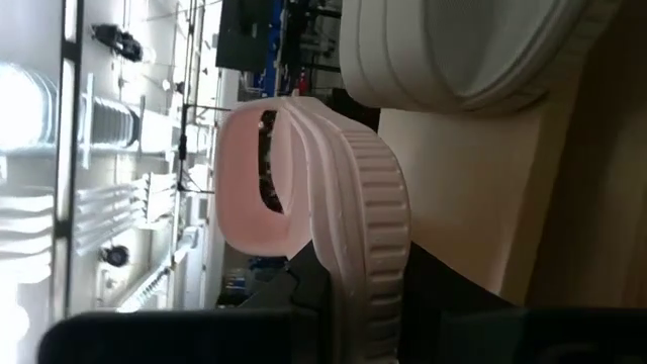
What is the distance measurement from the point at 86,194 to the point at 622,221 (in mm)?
4164

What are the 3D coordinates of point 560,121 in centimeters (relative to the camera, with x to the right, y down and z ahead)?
(9.6, -2.6, 13.2)

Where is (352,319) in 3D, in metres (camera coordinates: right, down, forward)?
(0.006, 0.030, 0.073)

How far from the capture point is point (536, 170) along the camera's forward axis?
0.442 feet

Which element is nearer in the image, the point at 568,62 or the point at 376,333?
the point at 376,333

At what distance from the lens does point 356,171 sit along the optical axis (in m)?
0.081

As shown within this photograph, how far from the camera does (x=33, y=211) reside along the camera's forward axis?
8.320 feet

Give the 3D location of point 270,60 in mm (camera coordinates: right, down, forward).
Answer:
(-517, -1153, 3016)

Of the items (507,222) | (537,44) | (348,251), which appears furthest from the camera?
(507,222)

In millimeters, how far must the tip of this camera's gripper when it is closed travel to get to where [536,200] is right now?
84

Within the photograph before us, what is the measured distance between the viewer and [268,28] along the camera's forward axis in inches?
114.16

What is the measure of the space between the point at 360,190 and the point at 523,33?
94 millimetres

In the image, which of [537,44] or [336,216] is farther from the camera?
[537,44]

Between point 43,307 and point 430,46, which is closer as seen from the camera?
point 430,46

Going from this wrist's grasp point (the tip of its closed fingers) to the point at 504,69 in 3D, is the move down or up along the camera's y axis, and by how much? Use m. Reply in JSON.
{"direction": "up", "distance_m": 0.063}

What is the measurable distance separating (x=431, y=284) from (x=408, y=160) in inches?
7.79

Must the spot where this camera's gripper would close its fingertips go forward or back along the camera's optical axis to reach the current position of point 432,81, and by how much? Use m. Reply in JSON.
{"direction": "forward", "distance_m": 0.024}

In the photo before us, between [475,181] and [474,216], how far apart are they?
0.018m

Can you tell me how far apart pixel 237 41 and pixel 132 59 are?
2.309 metres

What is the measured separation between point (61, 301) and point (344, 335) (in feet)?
10.354

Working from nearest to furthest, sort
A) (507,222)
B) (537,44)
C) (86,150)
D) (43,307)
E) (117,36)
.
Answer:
(537,44) → (507,222) → (43,307) → (86,150) → (117,36)

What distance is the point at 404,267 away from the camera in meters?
0.076

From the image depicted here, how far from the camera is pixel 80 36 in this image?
2.283m

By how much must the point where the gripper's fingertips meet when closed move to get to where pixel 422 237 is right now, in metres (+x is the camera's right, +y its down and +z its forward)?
(0.054, 0.016, 0.110)

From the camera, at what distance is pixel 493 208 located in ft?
0.502

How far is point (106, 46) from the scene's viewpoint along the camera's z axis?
12.920 ft

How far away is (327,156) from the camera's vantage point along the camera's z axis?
0.273 feet
